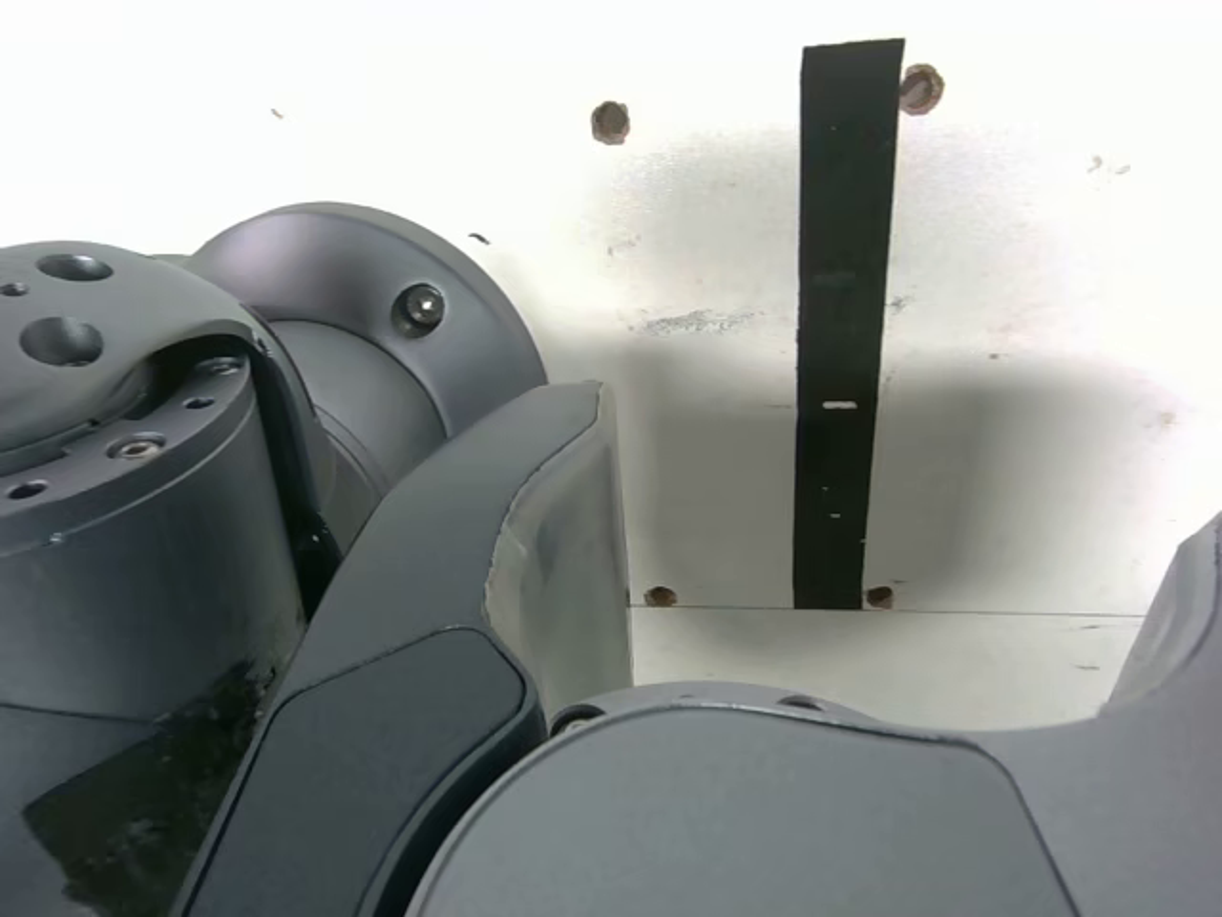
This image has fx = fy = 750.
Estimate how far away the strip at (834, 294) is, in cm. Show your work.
Physical size ≈ 14.8 cm
Edges: (812, 607), (853, 43)
Apparent size = sqrt((853 - 812)^2 + (607 - 43)^2) = 565 px
Distance from the camera = focal length * physical size / apparent size = 750 * 14.8 / 565 = 19.6 cm
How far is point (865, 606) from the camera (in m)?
0.221
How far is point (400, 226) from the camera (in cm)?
17.7
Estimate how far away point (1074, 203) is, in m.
0.158
